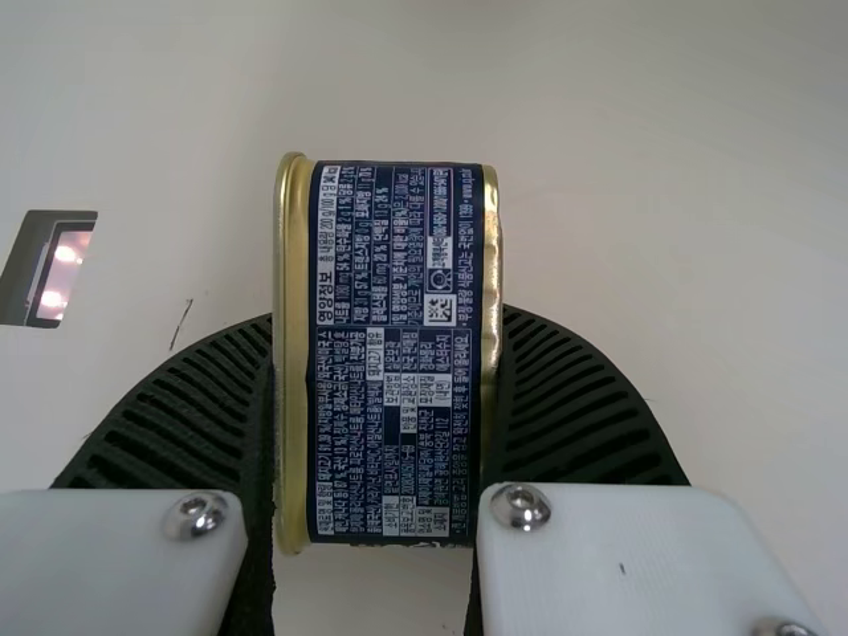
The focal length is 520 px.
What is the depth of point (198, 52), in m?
0.291
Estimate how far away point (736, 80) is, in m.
0.215
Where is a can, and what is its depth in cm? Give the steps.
Position in the image: (390, 252)
Endpoints: (387, 163), (387, 543)
Size in the image = 543 - 163 = 380 px
Real size ≈ 7.9 cm
Depth = focal length * real size / size in the image = 520 * 7.9 / 380 = 10.8 cm
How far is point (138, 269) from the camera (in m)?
0.253
